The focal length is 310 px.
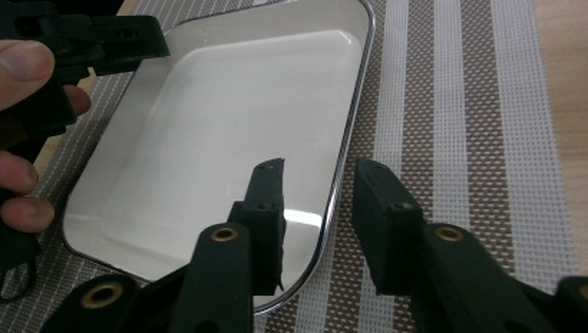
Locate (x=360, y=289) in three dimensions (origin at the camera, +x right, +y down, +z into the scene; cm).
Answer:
(2.3, 4.2, 10.5)

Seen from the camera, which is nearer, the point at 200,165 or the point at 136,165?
the point at 200,165

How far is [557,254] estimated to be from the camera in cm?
8.7

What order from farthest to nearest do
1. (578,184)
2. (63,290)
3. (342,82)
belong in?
(63,290) → (342,82) → (578,184)

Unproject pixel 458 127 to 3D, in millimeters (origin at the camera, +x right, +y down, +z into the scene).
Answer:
(60, -15, 114)

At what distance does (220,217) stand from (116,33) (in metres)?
0.117

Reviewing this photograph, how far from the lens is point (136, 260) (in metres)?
0.145

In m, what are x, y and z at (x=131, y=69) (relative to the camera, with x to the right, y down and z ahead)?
(-0.103, -0.061, 0.196)

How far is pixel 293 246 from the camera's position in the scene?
0.401 ft

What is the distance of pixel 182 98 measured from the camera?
7.65 inches

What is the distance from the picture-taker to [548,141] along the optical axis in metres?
0.100

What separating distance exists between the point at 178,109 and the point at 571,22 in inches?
7.47

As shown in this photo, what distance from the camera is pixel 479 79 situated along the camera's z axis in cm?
11.8

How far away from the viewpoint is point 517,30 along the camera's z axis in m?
0.120

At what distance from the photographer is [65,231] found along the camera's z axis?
0.163 m

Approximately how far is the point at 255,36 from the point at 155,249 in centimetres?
13.1

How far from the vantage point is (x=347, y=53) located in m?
0.152

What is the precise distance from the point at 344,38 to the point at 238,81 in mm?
63

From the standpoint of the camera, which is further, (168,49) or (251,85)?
(168,49)

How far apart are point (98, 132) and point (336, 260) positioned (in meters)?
0.200

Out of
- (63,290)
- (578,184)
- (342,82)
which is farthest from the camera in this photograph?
(63,290)

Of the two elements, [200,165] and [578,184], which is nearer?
[578,184]

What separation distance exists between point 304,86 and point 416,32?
5.6cm
